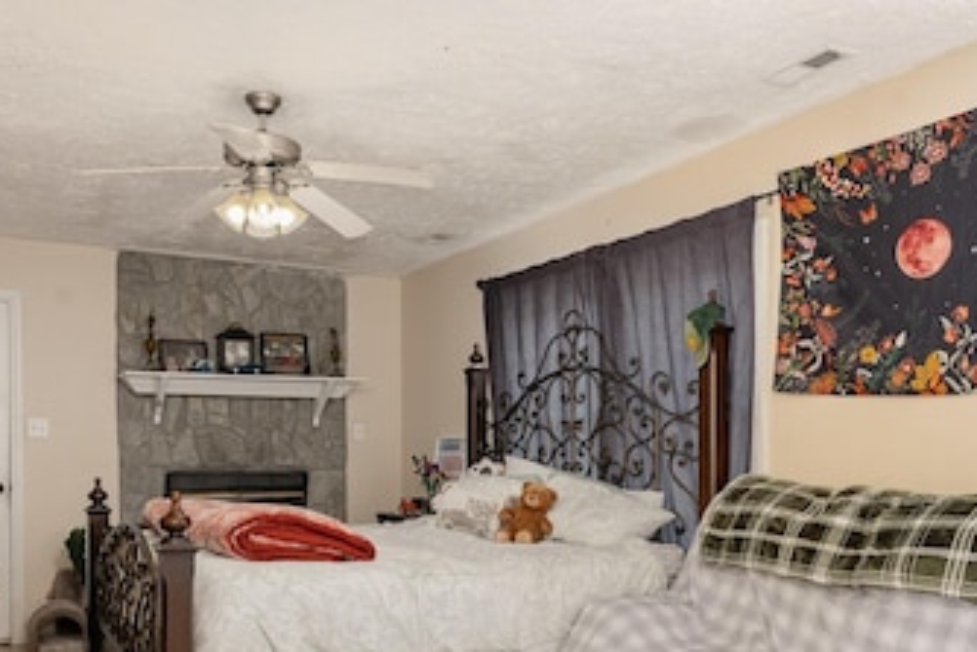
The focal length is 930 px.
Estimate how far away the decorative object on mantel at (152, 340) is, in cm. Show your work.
Edges: (151, 311), (151, 369)
Real size ≈ 35.8 cm
Size in pixels = 369 - 311 = 58 px
Distance from the camera = focal length · real size / size in pixels = 930 · 35.8 / 58 = 574.0 cm
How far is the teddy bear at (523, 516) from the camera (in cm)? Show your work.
Edges: (495, 526), (553, 527)
Real size ≈ 25.0 cm
Size in pixels = √((553 - 495)² + (527 - 526)²) = 58 px
Distance from the camera = focal length · real size / size in pixels = 930 · 25.0 / 58 = 400.9 cm
